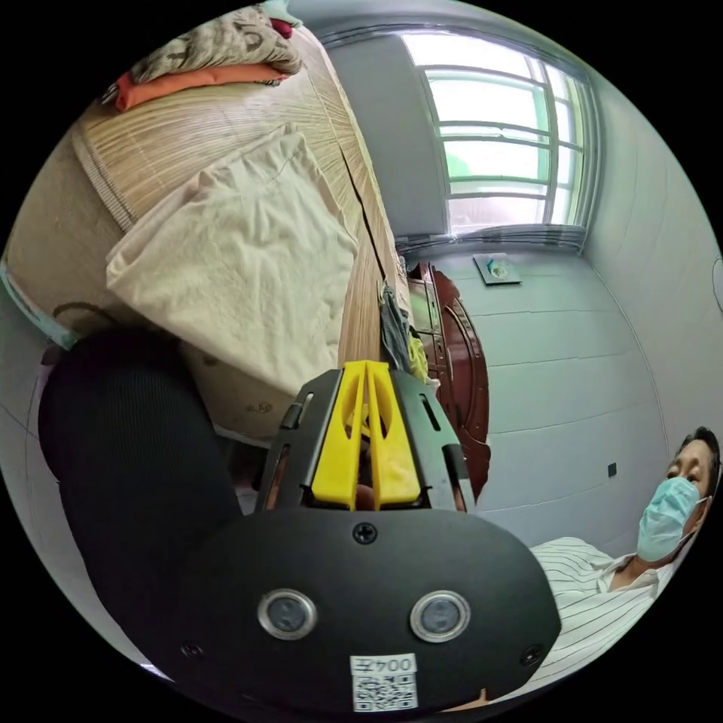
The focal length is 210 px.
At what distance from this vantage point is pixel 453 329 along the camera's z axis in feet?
6.52

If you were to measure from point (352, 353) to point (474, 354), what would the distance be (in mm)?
1705

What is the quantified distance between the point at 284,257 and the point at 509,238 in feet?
10.79

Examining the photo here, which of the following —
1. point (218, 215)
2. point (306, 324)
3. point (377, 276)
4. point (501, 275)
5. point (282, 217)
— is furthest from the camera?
point (501, 275)

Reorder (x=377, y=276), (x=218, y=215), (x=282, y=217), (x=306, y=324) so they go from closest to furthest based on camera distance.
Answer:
1. (x=218, y=215)
2. (x=282, y=217)
3. (x=306, y=324)
4. (x=377, y=276)

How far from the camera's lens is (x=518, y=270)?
2.17m

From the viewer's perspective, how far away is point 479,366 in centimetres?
177.2

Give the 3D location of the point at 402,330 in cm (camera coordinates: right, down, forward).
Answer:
(16.6, -15.8, 88.0)

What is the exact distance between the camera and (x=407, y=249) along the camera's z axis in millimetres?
2513

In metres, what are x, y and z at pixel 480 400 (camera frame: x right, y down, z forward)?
(0.987, 0.274, 1.630)

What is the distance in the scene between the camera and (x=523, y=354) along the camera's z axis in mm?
1739

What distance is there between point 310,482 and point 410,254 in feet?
9.98

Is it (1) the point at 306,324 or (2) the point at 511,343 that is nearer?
(1) the point at 306,324

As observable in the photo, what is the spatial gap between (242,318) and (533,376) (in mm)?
2236

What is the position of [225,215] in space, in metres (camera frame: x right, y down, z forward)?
(-0.126, -0.139, 0.140)

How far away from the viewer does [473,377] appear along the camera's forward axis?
5.672 feet

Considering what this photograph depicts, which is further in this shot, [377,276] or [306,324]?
[377,276]

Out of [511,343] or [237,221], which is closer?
[237,221]

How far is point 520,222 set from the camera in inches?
81.43

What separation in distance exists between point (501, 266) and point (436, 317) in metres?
1.39

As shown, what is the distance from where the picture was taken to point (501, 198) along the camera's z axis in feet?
6.06

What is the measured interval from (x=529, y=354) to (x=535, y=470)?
109.1 cm

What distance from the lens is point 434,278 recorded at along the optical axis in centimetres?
235.8
